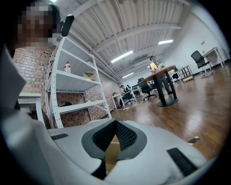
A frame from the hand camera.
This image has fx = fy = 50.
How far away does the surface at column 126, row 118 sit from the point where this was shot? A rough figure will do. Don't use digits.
One hundred twenty-five centimetres.
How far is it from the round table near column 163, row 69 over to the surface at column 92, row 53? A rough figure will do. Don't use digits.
Two hundred sixty-three centimetres.
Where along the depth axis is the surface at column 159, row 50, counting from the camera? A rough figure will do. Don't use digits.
Two hundred ninety-one centimetres.
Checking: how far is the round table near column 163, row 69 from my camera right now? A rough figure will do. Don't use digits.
Seventy-six centimetres.
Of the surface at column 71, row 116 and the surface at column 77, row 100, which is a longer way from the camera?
The surface at column 77, row 100.
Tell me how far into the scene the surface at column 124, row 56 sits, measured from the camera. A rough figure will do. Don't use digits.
Two hundred thirty-nine centimetres.
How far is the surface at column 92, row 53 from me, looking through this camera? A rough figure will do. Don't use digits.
Two hundred three centimetres.
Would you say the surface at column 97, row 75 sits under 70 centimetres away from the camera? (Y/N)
N.
